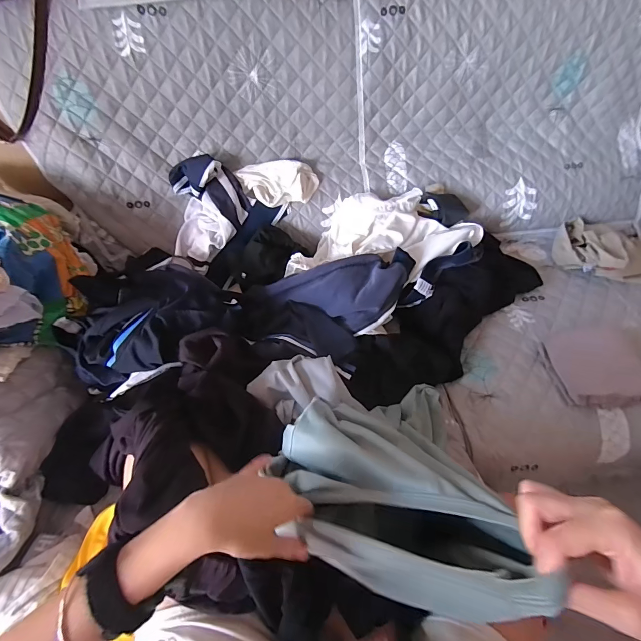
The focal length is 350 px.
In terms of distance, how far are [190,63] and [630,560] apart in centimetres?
90.9

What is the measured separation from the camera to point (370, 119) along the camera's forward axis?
2.641 ft

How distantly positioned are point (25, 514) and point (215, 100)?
2.652 ft

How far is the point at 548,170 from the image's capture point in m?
0.882

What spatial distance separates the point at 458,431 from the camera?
0.680 meters

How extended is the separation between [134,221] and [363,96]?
59.7cm

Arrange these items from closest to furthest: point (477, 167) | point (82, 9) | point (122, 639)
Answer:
point (122, 639)
point (82, 9)
point (477, 167)

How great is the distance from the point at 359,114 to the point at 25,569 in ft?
3.228

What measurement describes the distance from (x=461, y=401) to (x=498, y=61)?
73.3cm

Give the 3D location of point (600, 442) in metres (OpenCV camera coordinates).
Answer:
(0.510, 0.222, 0.662)

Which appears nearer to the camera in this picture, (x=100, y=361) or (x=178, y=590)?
(x=178, y=590)

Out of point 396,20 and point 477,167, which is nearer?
point 396,20

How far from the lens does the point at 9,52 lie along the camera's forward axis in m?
0.629

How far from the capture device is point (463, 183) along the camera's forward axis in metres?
0.875

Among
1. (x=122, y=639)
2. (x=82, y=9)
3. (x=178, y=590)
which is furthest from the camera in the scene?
(x=82, y=9)

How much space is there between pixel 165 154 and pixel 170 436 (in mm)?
629

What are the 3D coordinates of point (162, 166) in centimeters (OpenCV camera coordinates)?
(-36.0, -35.1, 78.7)

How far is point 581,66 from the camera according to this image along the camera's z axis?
2.601 ft

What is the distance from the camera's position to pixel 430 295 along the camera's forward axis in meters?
0.770

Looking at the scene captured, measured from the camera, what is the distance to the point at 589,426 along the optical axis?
2.184 ft

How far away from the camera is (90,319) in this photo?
0.626 m

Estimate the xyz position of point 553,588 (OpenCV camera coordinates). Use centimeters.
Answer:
(14.1, 16.3, 22.3)
